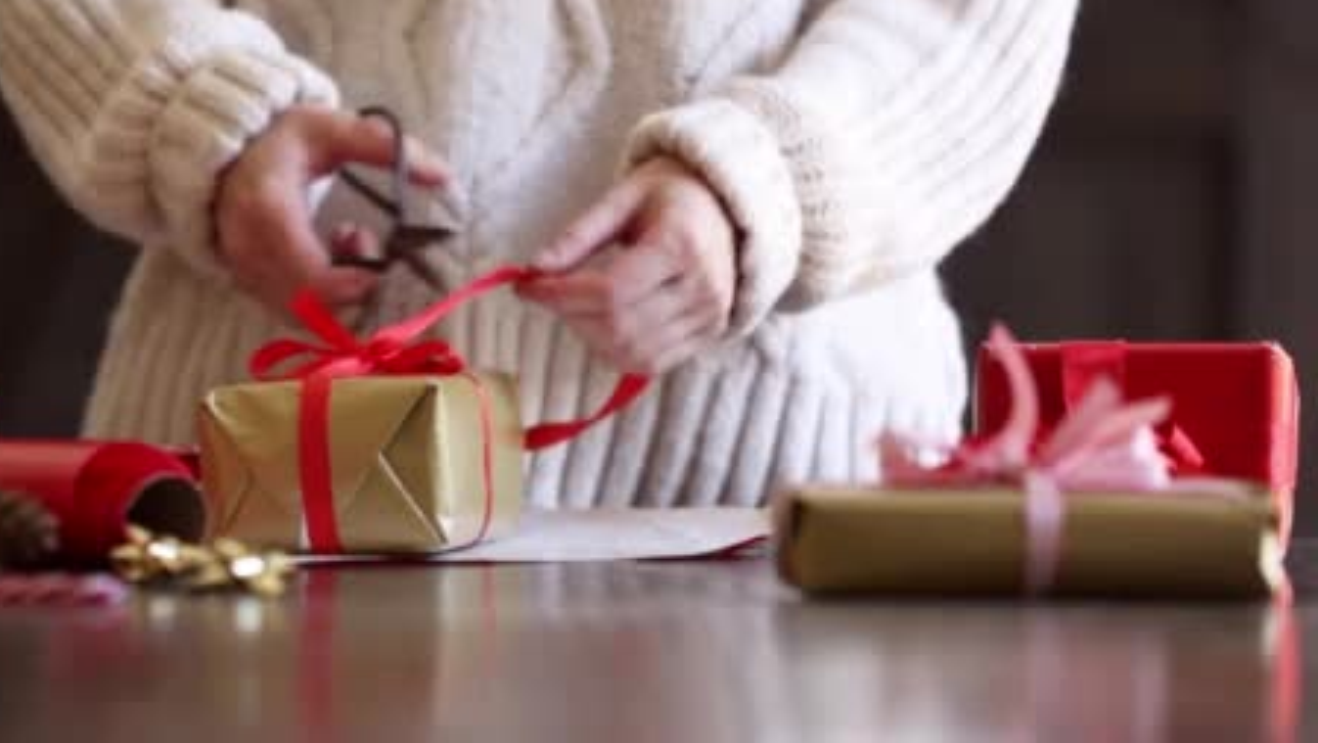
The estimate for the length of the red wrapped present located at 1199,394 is 15cm.
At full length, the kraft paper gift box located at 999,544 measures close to 19cm.
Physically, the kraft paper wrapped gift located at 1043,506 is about 19cm in length.
